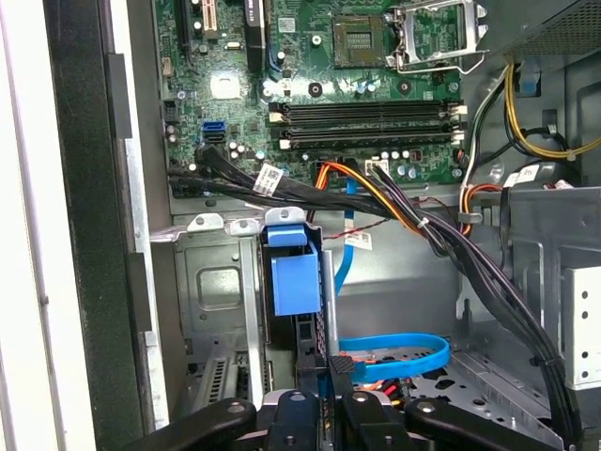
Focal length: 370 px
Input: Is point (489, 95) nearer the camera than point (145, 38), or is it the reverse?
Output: point (145, 38)
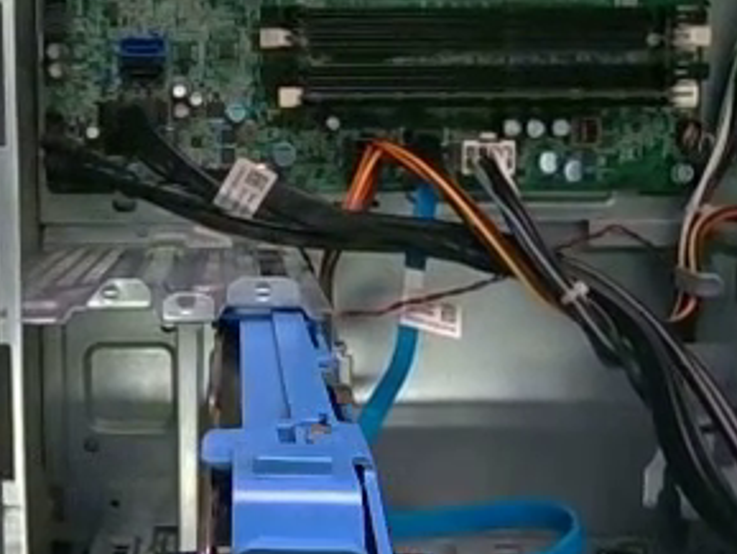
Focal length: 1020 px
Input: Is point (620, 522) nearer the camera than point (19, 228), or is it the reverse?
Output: point (19, 228)
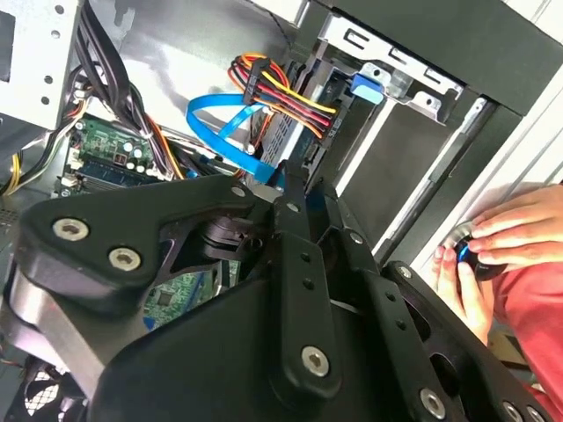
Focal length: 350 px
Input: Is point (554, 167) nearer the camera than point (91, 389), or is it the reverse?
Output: point (91, 389)
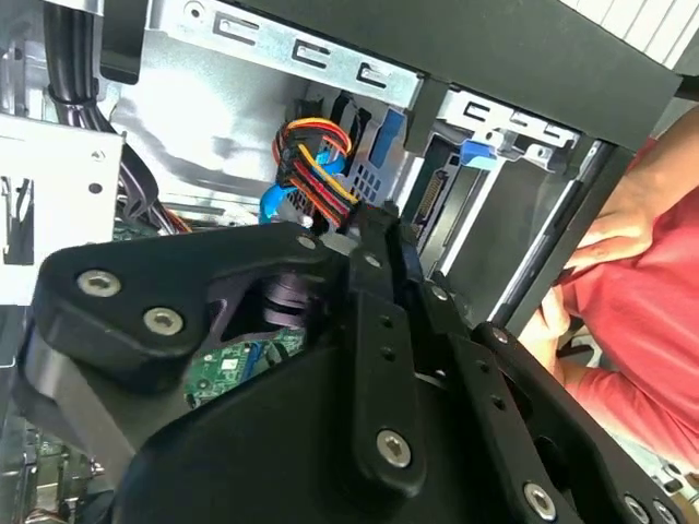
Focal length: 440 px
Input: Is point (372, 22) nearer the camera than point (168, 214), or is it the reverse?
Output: point (372, 22)
